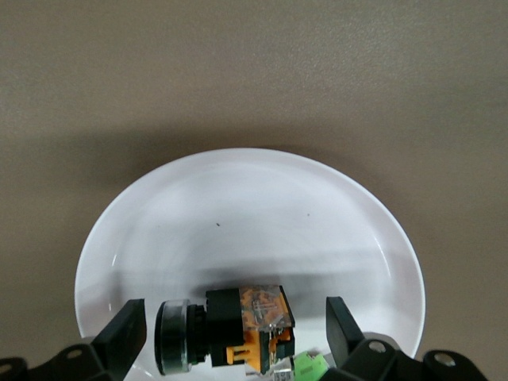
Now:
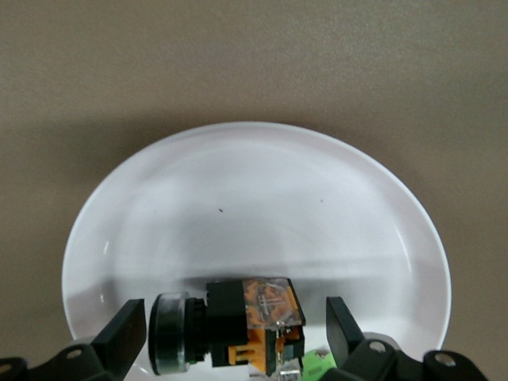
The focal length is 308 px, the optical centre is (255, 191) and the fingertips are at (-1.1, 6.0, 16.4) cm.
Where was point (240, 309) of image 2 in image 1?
[236, 314]
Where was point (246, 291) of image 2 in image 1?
[242, 298]
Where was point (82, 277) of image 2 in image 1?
[93, 280]
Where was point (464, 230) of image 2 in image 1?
[436, 238]
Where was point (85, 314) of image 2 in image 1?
[94, 313]
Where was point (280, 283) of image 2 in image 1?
[273, 290]
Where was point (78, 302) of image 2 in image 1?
[88, 303]
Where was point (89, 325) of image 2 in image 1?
[97, 324]
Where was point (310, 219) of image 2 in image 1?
[299, 230]
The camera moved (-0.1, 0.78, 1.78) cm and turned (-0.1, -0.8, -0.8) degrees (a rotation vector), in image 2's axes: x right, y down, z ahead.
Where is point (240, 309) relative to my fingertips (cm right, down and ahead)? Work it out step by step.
Same point in image 1: (236, 314)
Lens distortion: small
With the camera's turn undone = (236, 314) rotated by (0.1, 0.8, 0.8) degrees = (239, 313)
Shift in y = 313 - 309 = 4 px, too small to triangulate
Estimated depth ≈ 13.7 cm
Right of the camera = (x - centre x) × depth / focal length = (240 - 255) × 13.7 / 308 = -0.7 cm
Down from the camera = (y - centre y) × depth / focal length = (309 - 191) × 13.7 / 308 = 5.2 cm
From the fingertips = (right, down, depth) - fingertips = (-0.7, 5.2, 13.7) - (-1.1, 6.0, 16.4) = (0.4, -0.8, -2.7) cm
Between the fingers? maybe
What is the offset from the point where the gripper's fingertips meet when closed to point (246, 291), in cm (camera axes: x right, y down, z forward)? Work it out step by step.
Same point in image 1: (242, 298)
Lens distortion: small
With the camera's turn undone = (242, 298) rotated by (0.1, 0.8, 0.8) degrees = (245, 297)
Shift in y = 297 - 291 = 6 px, too small to triangulate
Estimated depth ≈ 15.1 cm
Right of the camera = (x - centre x) × depth / focal length = (246 - 255) × 15.1 / 308 = -0.4 cm
Down from the camera = (y - centre y) × depth / focal length = (291 - 191) × 15.1 / 308 = 4.9 cm
From the fingertips = (right, down, depth) - fingertips = (-0.4, 4.9, 15.1) - (-1.1, 6.0, 16.4) = (0.7, -1.1, -1.3) cm
Between the fingers? maybe
